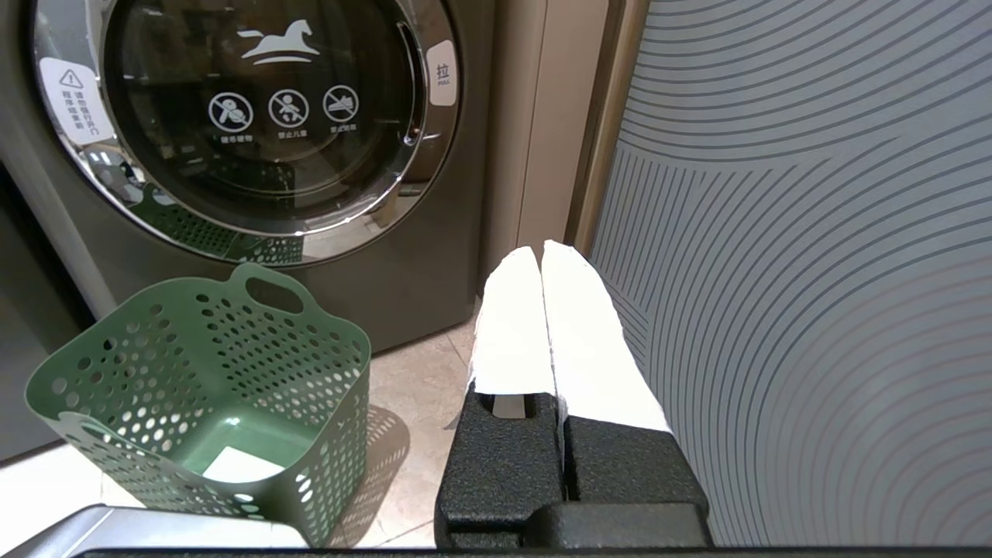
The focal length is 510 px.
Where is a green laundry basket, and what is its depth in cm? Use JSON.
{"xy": [209, 387], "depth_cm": 90.2}
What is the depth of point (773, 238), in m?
0.45
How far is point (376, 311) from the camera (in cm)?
102.0
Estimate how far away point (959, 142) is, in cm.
32.4
